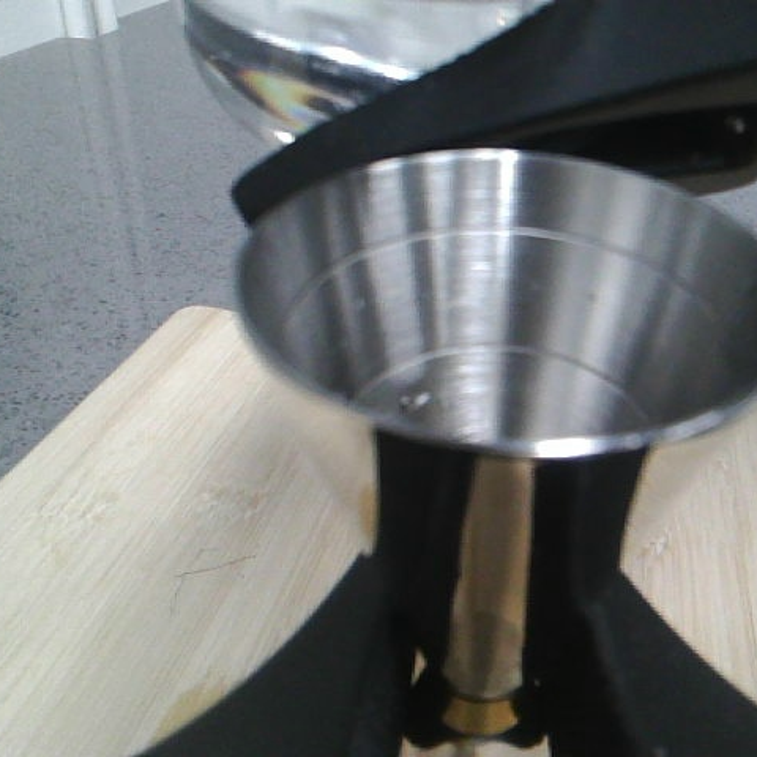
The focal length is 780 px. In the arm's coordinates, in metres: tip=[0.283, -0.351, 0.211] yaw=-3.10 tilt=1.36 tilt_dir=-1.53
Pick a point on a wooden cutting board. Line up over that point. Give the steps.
Wooden cutting board: pixel (171, 535)
Going straight down, the gripper lands at: (482, 568)
Gap right in the image ≈ -0.084 m
Gap up in the image ≈ 0.077 m
Image right, in the arm's axes = (cos(yaw), sin(yaw)) = (cos(-3.10), sin(-3.10)) = (-0.999, -0.042)
Image up, in the arm's axes = (-sin(yaw), cos(yaw)) = (0.042, -0.999)
Move = gap right × image right + gap up × image up = -0.084 × (-0.999, -0.042) + 0.077 × (0.042, -0.999) = (0.087, -0.073) m
New position = tip + move = (0.283, -0.351) + (0.087, -0.073) = (0.370, -0.424) m
Distance to move = √(0.087² + (-0.073)²) = 0.114 m
Lined up before the move (within 0.02 m)? 0.114 ≥ 0.02, so no
